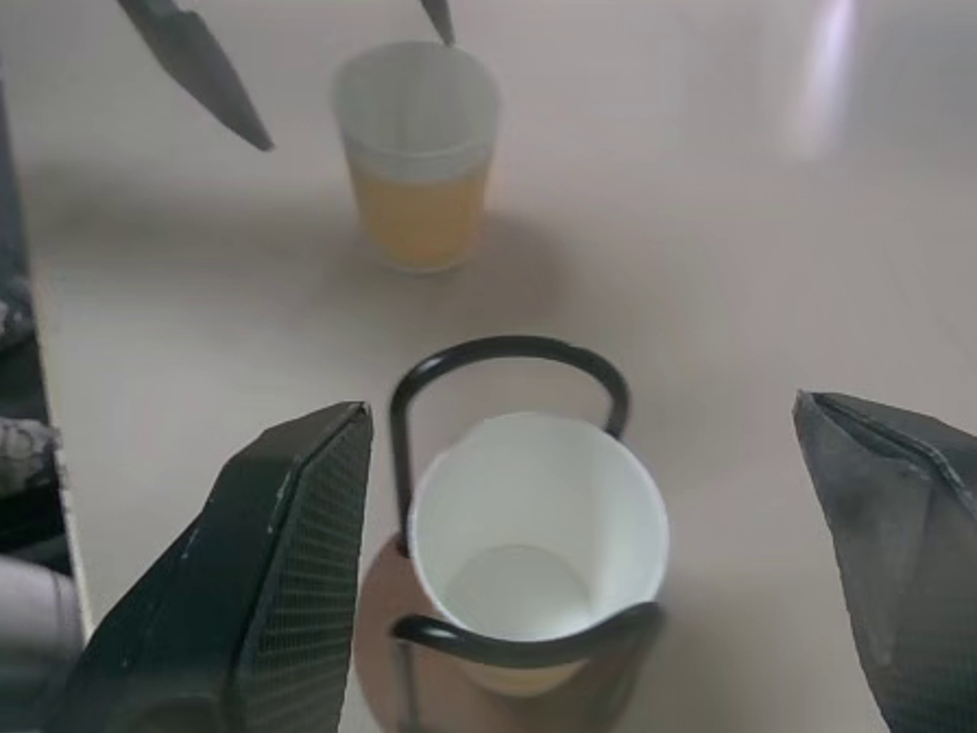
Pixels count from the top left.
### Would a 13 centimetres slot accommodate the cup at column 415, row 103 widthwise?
Yes.

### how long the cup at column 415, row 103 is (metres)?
Maybe 0.10 metres.

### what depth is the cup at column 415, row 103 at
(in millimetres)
The cup at column 415, row 103 sits about 386 millimetres away.

